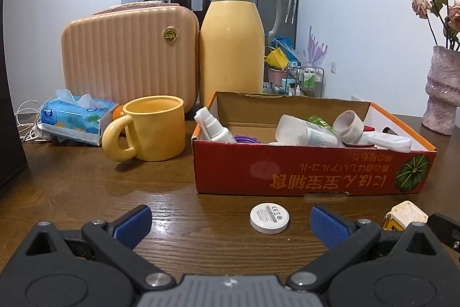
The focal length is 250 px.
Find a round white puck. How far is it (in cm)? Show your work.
Location: (268, 218)
Edge pixels: (250, 218), (289, 218)
Apparent size = 289 - 250 = 39 px
Physical size: about 4.0 cm
Depth = focal length * physical size / apparent size = 250 * 4.0 / 39 = 25.6 cm
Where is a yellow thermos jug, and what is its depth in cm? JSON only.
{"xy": [231, 35], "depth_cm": 44.3}
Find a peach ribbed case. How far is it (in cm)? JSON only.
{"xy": [119, 57], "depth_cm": 43.8}
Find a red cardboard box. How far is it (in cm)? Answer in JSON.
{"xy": [263, 169], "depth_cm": 26.9}
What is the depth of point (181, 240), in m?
0.225
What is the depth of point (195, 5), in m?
4.026
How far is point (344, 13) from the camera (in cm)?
148.5
